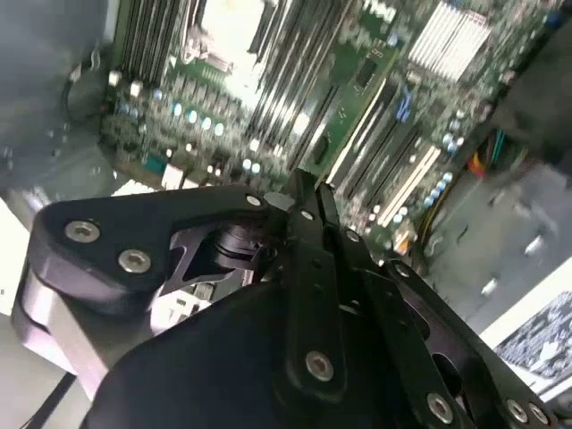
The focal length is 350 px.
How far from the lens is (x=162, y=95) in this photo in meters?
0.320

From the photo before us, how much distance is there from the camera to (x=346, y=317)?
0.299 ft

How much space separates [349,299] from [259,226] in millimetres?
35

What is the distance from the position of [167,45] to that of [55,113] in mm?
105

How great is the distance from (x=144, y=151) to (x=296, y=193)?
0.260m

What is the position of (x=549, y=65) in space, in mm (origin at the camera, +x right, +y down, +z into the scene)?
(171, -95, 226)

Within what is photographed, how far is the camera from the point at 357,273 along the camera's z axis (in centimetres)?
10.4

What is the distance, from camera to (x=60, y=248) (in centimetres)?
6.5

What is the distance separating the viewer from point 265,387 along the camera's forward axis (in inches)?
2.44

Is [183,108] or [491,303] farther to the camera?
[183,108]

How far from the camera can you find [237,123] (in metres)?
0.324

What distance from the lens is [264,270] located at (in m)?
0.110

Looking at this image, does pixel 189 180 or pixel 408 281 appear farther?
pixel 189 180

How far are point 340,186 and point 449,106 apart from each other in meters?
0.115

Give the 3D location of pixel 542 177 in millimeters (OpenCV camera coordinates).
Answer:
(167, -23, 227)

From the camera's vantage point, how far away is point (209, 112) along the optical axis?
1.054 feet

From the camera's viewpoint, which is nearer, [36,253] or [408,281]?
[36,253]
